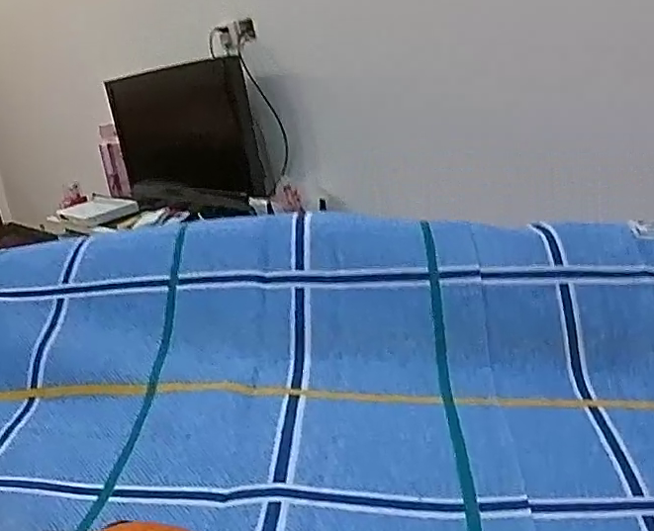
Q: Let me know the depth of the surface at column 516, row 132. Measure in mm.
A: Around 1320 mm.
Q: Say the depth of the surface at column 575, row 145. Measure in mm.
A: Around 1226 mm.
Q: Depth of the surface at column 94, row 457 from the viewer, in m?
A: Around 0.261 m.
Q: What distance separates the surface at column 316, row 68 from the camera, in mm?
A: Around 1671 mm.
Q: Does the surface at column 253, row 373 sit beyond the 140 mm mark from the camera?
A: Yes.
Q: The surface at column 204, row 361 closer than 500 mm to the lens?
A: Yes.
